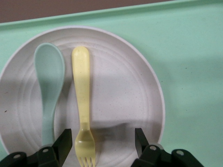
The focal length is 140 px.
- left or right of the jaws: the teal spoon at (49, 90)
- left
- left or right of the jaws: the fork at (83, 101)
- left
